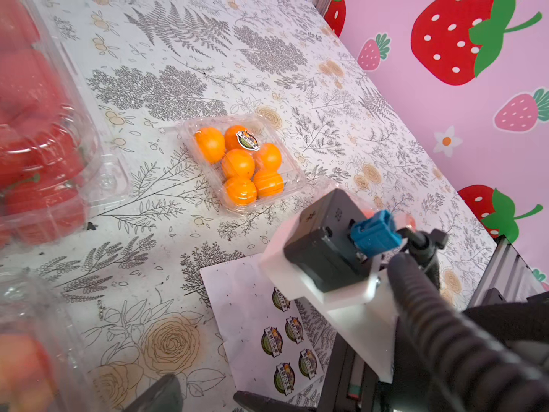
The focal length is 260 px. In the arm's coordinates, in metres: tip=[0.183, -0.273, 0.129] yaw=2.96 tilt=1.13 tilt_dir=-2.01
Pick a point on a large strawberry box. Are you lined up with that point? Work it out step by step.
Large strawberry box: pixel (35, 169)
Going straight down, the gripper lands at: (229, 402)
Gap right in the picture ≈ -0.141 m
Gap up in the picture ≈ 0.101 m
Picture right, in the arm's axes = (cos(yaw), sin(yaw)) = (cos(2.96), sin(2.96)) = (-0.984, 0.181)
Picture up, in the arm's axes = (-sin(yaw), cos(yaw)) = (-0.181, -0.984)
Move = gap right × picture right + gap up × picture up = -0.141 × (-0.984, 0.181) + 0.101 × (-0.181, -0.984) = (0.120, -0.125) m
New position = tip + move = (0.183, -0.273) + (0.120, -0.125) = (0.303, -0.398) m
Distance to move = √(0.120² + (-0.125)²) = 0.173 m
Lined up (within 0.02 m)? 0.173 ≥ 0.02, so no
